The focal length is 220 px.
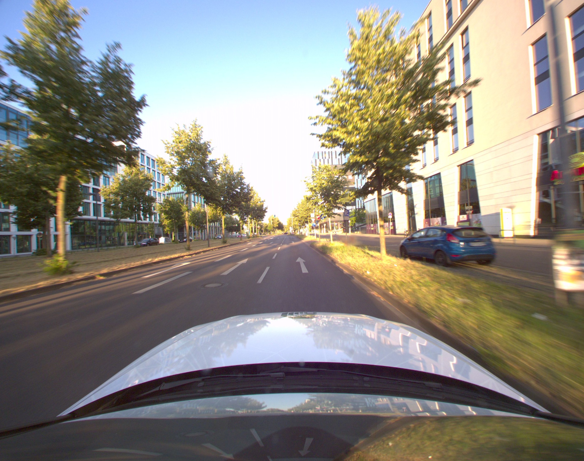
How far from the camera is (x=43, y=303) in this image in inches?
199

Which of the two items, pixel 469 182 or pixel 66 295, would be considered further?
pixel 469 182

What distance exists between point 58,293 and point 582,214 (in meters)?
23.6

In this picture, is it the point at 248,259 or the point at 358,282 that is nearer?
the point at 358,282

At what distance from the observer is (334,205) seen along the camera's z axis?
18.1 metres

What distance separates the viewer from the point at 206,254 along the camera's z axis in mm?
16298

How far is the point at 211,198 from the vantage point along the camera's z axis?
1844 centimetres

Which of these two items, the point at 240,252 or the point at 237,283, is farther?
the point at 240,252

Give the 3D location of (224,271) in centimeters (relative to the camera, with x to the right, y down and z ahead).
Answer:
(-286, 165, 872)

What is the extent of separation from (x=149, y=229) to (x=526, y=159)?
58.2 m

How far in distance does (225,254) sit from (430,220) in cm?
2336

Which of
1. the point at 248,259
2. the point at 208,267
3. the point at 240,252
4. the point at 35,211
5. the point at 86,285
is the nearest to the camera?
the point at 86,285

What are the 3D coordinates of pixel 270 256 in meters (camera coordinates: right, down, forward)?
(-1.58, 1.67, 13.77)

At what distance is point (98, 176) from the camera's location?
10098 millimetres

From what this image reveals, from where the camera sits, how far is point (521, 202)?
1547cm

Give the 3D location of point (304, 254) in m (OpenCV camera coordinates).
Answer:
(0.55, 1.67, 14.85)

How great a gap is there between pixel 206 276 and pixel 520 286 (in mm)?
8550

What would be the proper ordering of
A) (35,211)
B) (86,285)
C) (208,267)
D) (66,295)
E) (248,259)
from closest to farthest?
(66,295) → (86,285) → (208,267) → (248,259) → (35,211)

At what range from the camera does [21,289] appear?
597 cm

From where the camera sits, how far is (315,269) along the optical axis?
857cm

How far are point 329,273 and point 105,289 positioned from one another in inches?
266

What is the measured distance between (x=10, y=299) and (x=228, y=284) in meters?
5.17

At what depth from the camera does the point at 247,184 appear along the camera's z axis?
28.3 meters
